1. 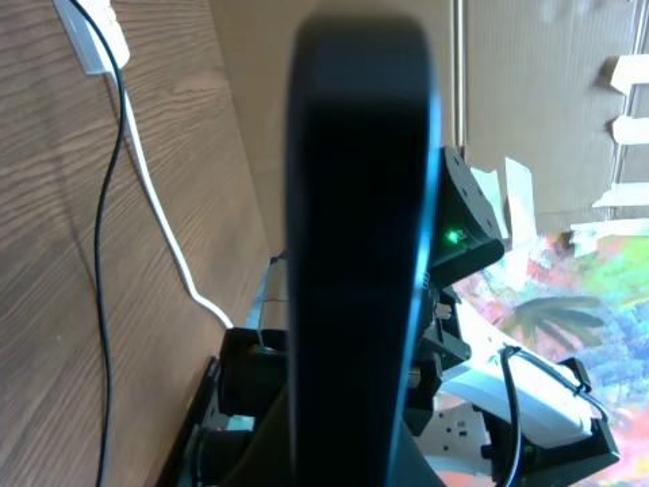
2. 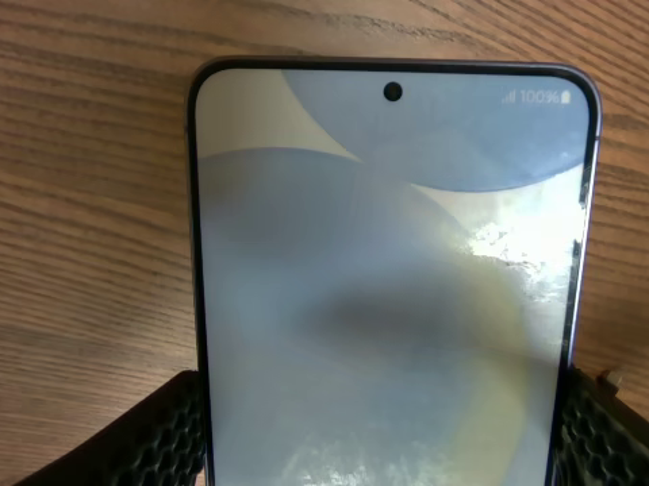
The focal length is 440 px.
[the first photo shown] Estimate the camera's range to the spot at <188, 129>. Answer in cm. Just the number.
65.7

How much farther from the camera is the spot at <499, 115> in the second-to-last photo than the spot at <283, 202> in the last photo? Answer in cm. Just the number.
74.2

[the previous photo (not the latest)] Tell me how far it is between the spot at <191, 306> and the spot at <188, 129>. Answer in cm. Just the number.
26.4

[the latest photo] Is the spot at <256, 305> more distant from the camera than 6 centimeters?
Yes.

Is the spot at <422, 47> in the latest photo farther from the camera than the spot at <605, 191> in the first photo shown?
No.

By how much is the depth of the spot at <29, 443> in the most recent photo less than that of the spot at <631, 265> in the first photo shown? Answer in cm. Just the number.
74.1

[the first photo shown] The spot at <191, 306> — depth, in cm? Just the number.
60.6

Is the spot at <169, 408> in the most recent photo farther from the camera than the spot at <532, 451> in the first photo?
No.

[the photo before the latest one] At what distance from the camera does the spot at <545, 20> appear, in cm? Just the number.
75.4

